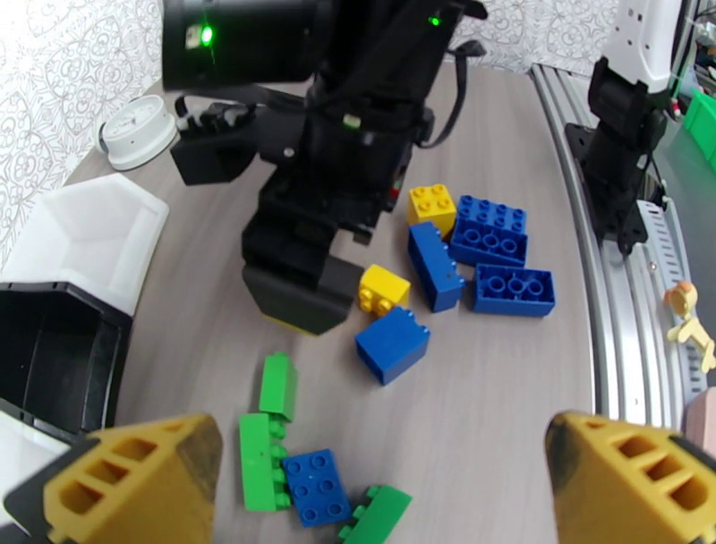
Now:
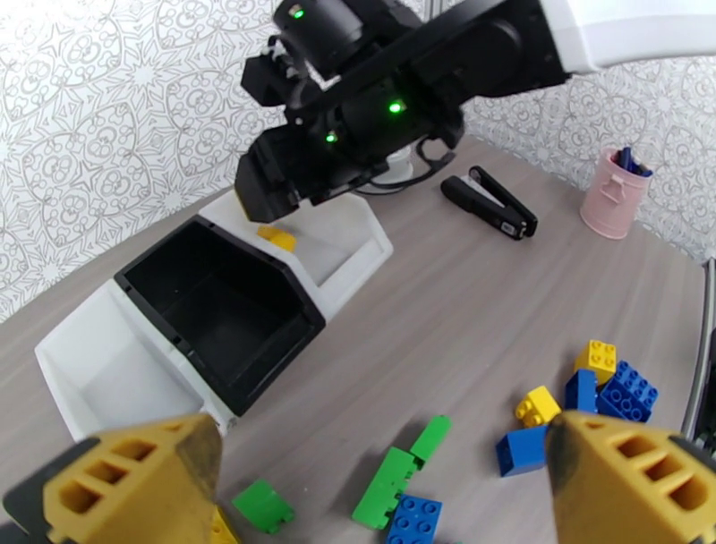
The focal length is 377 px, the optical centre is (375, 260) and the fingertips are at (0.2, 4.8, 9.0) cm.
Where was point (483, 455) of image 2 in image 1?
[349, 370]
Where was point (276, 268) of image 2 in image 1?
[61, 292]
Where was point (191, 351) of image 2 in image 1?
[35, 419]
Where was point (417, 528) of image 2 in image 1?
[319, 490]
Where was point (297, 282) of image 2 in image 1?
[85, 293]
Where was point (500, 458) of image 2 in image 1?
[369, 365]
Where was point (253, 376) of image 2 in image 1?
[95, 410]
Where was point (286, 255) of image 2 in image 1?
[64, 273]
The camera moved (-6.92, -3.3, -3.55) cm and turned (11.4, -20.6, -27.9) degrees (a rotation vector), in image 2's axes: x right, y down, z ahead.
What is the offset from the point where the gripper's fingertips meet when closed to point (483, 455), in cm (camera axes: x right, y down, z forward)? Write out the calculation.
In image 1: (349, 370)
Lens distortion: too large to triangulate
Depth ≈ 27.1 cm
Right of the camera ≈ 9.0 cm
Down from the camera ≈ 16.3 cm
Offset = (right, down, depth) − fingertips = (9.0, 16.3, 27.1) − (0.2, 4.8, 9.0) = (8.8, 11.5, 18.1) cm
Between the fingers? no
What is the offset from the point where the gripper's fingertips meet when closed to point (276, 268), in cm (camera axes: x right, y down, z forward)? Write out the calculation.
In image 1: (61, 292)
Lens distortion: too large to triangulate
Depth ≈ 31.8 cm
Right of the camera ≈ -8.6 cm
Down from the camera ≈ 0.7 cm
Offset = (right, down, depth) − fingertips = (-8.6, 0.7, 31.8) − (0.2, 4.8, 9.0) = (-8.8, -4.1, 22.8) cm
Between the fingers? no
